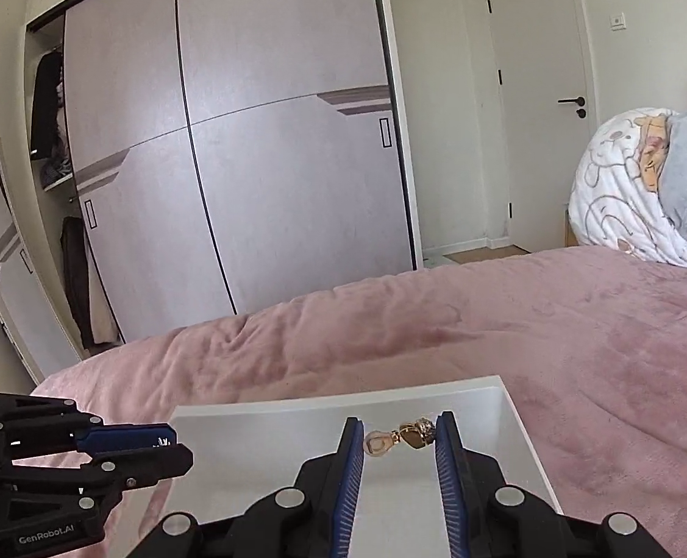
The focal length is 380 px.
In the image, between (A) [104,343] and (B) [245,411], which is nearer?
(B) [245,411]

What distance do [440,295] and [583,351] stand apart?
24.3 centimetres

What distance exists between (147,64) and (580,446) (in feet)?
6.54

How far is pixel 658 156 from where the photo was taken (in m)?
0.56

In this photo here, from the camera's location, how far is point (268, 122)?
156.0cm

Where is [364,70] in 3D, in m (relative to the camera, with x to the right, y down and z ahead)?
(0.063, -0.974, 1.547)

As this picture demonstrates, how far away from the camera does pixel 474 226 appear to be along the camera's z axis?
2.54 m

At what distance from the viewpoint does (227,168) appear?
1594 mm

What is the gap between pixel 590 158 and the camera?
754 millimetres

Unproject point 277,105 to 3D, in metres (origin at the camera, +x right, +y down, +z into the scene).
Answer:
(-0.317, -0.780, 1.542)

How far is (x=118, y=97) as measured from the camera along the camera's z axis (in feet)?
4.58

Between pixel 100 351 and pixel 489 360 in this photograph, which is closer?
pixel 489 360

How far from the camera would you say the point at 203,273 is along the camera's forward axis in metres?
1.73

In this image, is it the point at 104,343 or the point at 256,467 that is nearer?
the point at 256,467

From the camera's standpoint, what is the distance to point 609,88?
125.9 cm

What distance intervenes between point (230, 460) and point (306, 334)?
251 mm

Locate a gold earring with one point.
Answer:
(405, 434)

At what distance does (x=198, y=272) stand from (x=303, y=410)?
1.59 m
